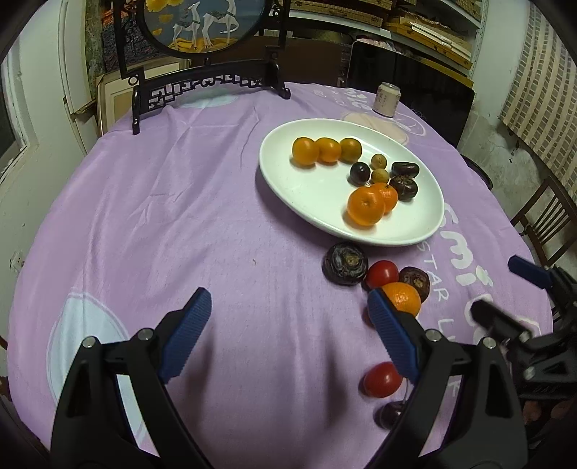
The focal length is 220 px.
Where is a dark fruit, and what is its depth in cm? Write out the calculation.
Pixel: (345, 262)
Edge pixels: (322, 260), (367, 267)
Size in pixels = √((367 - 322)² + (267 - 260)²) = 46 px
True size ≈ 4.2 cm
Distance = focal length · true size / size in pixels = 220 · 4.2 / 46 = 20.1 cm
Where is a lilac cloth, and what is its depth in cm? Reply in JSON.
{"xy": [169, 210], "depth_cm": 22.5}
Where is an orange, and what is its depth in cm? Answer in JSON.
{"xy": [403, 295], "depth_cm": 15.0}
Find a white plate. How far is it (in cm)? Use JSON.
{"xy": [317, 192], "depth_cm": 26.2}
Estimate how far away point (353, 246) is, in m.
0.20
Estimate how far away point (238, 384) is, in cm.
13.2
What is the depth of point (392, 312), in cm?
8.7
